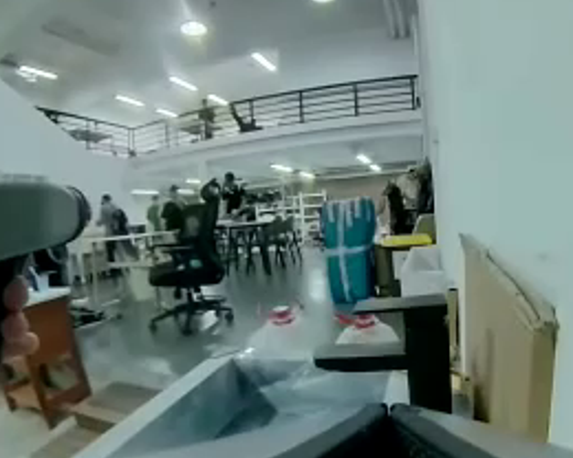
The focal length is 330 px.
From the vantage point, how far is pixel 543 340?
0.158 metres

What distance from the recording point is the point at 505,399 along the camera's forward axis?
24.2cm

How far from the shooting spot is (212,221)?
287.5 centimetres

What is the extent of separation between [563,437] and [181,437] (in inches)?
22.76

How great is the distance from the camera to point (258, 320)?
2762mm

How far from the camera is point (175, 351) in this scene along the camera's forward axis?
2346 mm

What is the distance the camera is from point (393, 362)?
34.2 centimetres

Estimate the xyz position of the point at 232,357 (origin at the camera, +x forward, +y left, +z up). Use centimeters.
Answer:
(70.6, 12.3, -27.0)

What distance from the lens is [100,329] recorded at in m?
3.008

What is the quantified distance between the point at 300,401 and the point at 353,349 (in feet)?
1.160

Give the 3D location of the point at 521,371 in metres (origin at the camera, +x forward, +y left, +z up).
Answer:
(0.191, -0.166, -0.109)

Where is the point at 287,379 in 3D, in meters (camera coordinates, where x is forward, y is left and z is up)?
(0.664, 0.009, -0.309)

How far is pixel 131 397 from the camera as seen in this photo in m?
1.779

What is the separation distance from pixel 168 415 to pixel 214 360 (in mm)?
188

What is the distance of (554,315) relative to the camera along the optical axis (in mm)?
159
